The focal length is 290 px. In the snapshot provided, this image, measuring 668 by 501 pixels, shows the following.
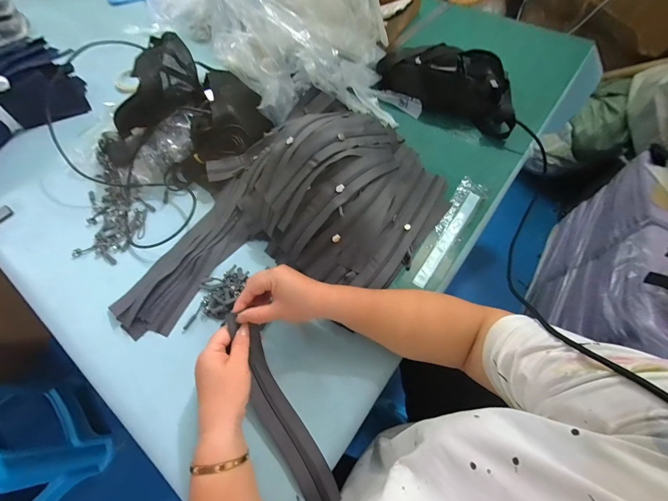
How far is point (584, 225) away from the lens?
40.56 inches

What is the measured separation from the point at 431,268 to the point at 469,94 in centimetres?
38.6

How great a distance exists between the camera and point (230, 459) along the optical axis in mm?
297

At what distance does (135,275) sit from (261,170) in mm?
281

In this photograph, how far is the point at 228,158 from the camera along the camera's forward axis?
1.782 ft

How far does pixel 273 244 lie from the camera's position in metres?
0.487

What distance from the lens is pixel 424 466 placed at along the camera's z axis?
0.262 meters

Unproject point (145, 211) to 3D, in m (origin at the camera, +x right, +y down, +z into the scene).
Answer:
(-0.355, -0.073, 0.542)

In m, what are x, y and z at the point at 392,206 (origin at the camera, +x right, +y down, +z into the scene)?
(0.098, -0.074, 0.477)

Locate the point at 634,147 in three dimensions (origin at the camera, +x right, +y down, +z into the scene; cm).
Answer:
(110.1, -37.6, 105.2)

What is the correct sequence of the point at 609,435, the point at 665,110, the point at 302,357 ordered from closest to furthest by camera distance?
the point at 609,435
the point at 302,357
the point at 665,110

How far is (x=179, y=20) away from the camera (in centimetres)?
77.8

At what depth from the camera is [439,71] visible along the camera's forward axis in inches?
23.35

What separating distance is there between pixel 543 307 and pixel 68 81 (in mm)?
1551

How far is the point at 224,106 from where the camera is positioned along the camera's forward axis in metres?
0.537

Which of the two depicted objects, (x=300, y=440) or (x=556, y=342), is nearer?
(x=556, y=342)

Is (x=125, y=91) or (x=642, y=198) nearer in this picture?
(x=125, y=91)

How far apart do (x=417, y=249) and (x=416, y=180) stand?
14.4 cm

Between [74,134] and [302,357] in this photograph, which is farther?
[74,134]

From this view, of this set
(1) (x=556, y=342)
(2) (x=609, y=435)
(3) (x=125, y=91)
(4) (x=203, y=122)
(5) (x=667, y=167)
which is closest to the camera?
(2) (x=609, y=435)

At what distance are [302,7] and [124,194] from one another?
477mm

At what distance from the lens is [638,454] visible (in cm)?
17.3

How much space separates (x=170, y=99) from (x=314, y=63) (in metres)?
0.287
